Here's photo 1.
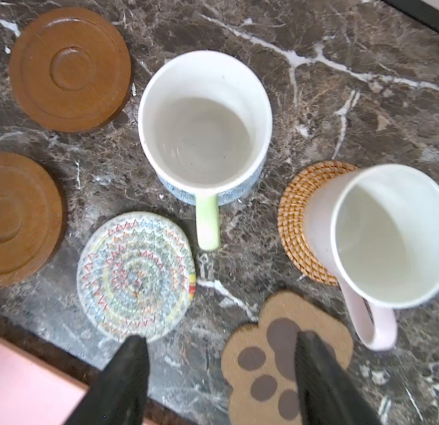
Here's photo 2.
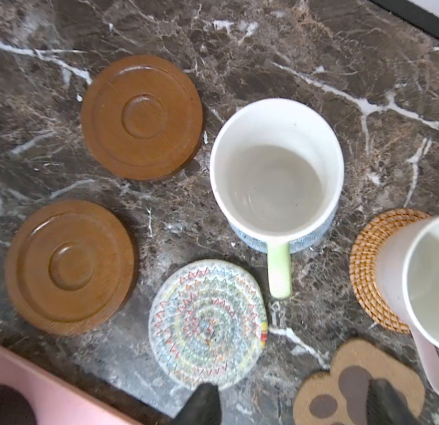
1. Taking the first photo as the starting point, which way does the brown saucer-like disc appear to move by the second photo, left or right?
right
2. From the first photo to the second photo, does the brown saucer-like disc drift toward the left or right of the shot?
right
